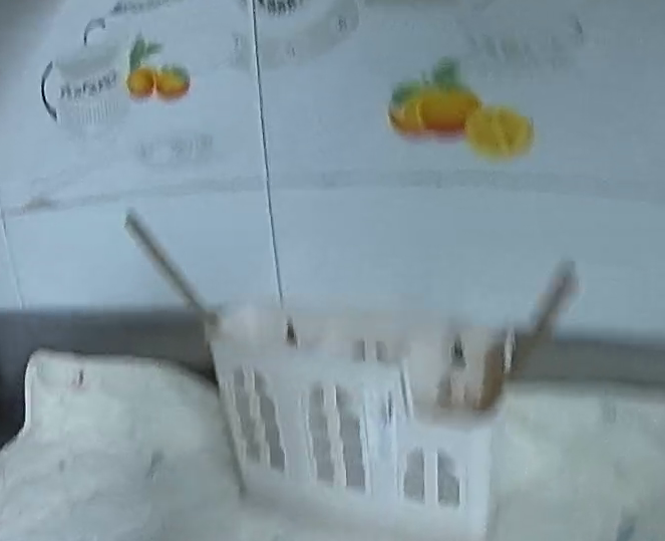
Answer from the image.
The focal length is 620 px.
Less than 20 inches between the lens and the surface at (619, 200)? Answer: Yep.
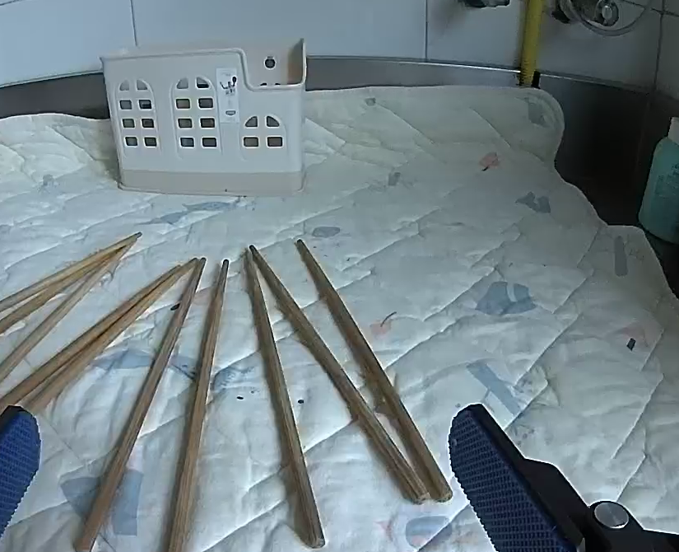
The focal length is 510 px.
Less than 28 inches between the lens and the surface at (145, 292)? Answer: Yep.
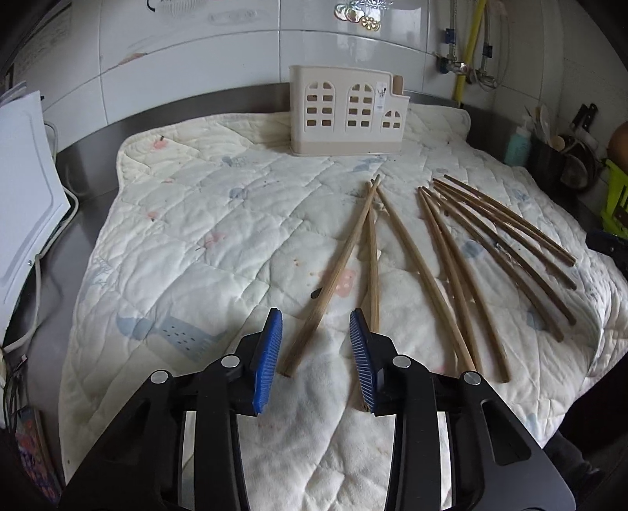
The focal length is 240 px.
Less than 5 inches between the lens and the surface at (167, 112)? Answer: Nope.
